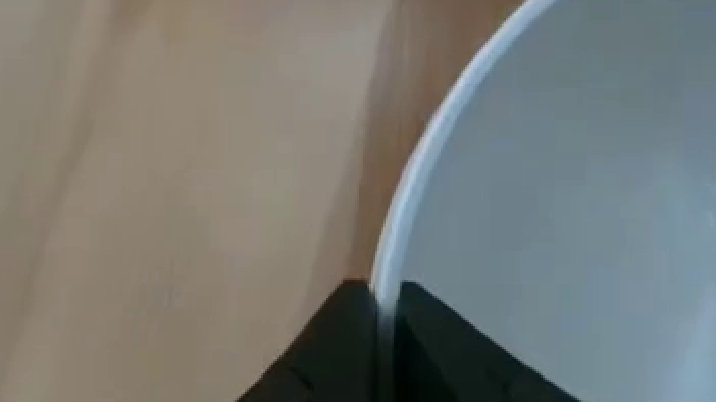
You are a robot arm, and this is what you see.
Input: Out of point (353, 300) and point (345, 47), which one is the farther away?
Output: point (345, 47)
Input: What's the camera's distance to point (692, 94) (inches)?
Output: 5.2 inches
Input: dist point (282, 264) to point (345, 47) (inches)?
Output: 2.4 inches
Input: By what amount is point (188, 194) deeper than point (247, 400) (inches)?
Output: 4.0 inches
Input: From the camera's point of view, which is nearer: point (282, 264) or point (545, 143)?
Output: point (545, 143)
